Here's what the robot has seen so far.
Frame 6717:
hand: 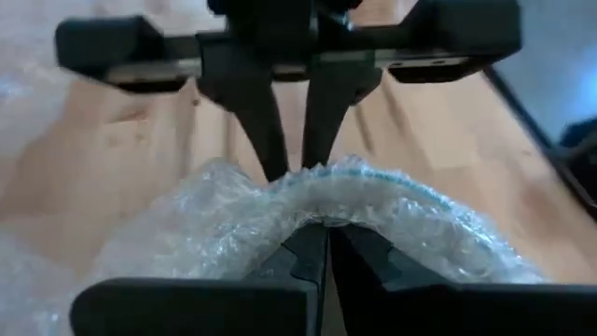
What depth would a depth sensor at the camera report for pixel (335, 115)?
13.2 cm.

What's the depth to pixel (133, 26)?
11.6 cm.

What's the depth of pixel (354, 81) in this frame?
12.7 cm.

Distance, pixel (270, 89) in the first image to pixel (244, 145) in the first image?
11.8 cm.

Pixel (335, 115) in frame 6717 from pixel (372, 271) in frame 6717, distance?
8.3 cm.

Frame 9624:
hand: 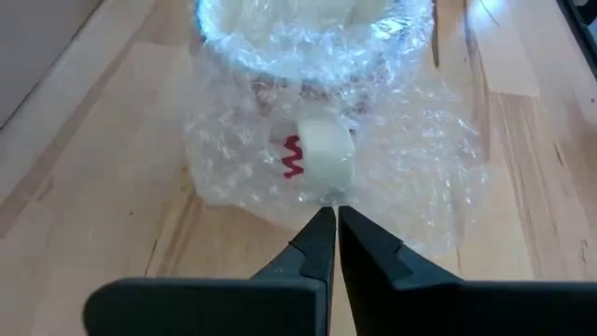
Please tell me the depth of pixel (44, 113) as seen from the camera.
21.0 cm.

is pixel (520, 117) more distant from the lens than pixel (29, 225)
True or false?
True.

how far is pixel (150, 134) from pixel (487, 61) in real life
29.8 cm.

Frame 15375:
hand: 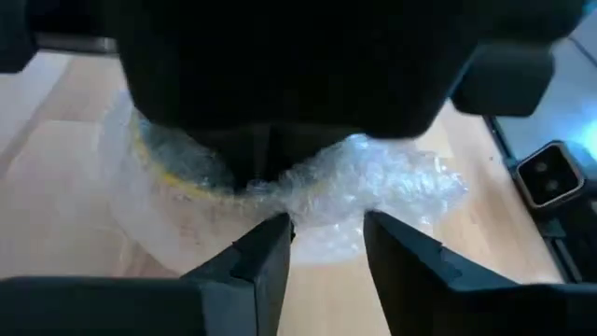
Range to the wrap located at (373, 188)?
10.6 cm.

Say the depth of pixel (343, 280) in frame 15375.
20.5 cm.

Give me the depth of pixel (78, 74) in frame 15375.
27.2 cm.

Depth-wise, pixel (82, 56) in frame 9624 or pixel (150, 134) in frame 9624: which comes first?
Pixel (150, 134) in frame 9624.

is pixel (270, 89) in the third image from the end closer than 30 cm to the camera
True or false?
True.

